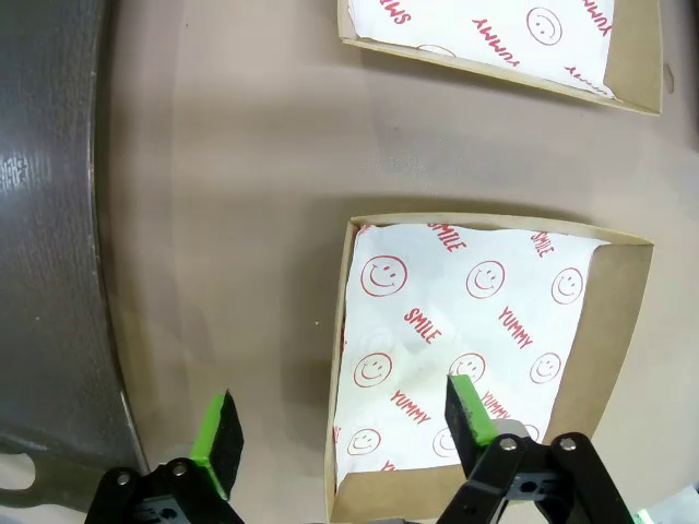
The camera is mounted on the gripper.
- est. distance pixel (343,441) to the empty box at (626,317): 147 mm.
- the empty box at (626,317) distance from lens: 149 mm.
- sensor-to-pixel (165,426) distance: 173 mm.
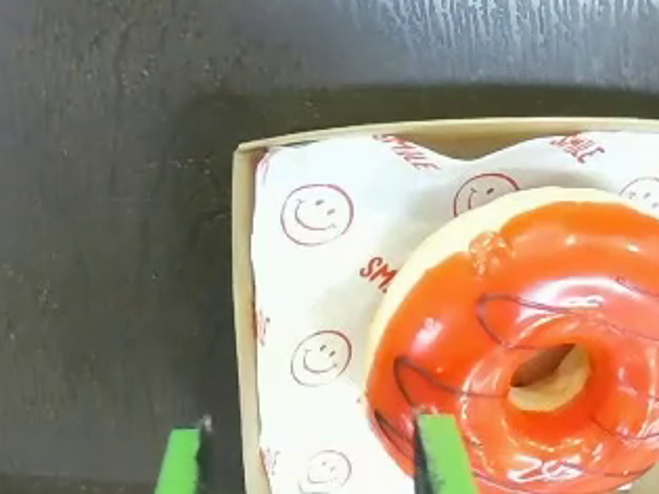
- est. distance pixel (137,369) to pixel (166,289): 29 mm.
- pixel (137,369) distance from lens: 217 mm.
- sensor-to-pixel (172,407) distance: 222 mm.
